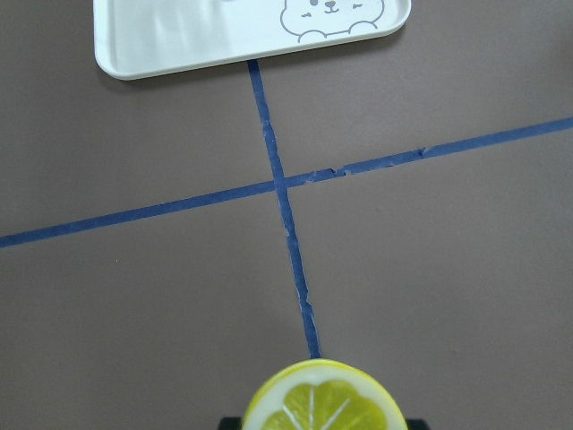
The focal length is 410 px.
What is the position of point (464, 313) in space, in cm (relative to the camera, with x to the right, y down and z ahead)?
(14.2, 8.1, 33.3)

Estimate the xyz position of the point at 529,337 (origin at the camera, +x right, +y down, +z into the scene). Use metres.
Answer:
(0.191, 0.098, 0.326)

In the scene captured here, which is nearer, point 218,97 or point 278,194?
point 278,194

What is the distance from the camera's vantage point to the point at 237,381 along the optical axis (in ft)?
1.075

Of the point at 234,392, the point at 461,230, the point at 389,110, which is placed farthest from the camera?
the point at 389,110

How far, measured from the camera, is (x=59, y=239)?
1.193ft

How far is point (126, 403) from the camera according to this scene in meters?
0.327

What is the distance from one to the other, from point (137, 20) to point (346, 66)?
0.215 meters

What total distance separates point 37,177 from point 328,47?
30.0 cm

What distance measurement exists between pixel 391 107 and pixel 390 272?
15.2cm

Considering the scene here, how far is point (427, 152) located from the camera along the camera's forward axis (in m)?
0.370

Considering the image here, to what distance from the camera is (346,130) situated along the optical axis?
379mm

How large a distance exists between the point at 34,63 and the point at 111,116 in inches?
4.16

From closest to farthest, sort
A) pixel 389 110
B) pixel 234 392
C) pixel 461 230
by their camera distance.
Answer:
pixel 234 392 → pixel 461 230 → pixel 389 110

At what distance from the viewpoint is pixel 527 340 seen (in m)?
0.326

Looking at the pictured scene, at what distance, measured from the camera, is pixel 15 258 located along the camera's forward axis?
1.184 ft

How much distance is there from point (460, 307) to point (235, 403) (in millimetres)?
195

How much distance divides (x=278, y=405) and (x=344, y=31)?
371mm

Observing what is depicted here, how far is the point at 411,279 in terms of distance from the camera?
0.342 m

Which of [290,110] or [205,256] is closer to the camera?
[205,256]

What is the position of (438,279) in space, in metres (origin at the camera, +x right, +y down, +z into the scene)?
(0.124, 0.055, 0.341)

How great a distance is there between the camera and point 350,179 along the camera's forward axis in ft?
1.203
